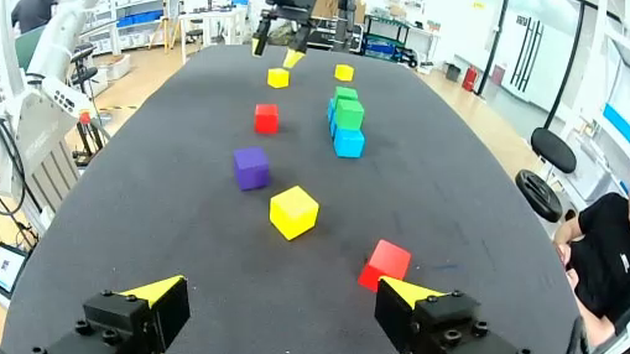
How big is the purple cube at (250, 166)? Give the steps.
Actual size ≈ 4.2 cm
Endpoints: (248, 147), (254, 188)
Apparent size = sqrt((254 - 248)^2 + (188 - 147)^2) = 41 px
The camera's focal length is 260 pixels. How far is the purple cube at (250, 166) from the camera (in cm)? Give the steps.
Distance from the camera = focal length * actual size / apparent size = 260 * 4.2 / 41 = 26.6 cm
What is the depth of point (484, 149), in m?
0.410
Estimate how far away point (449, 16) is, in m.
3.267
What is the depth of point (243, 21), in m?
3.289
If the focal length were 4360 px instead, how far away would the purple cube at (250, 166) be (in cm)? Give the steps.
Distance from the camera = focal length * actual size / apparent size = 4360 * 4.2 / 41 = 446.6 cm
